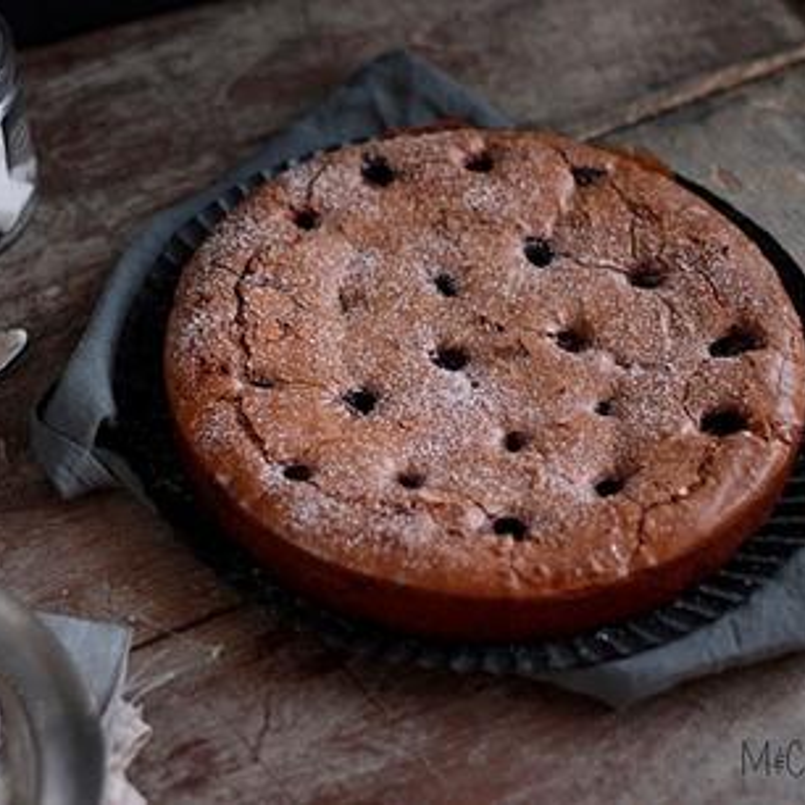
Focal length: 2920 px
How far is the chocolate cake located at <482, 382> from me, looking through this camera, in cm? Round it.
104
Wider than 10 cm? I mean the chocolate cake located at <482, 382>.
yes
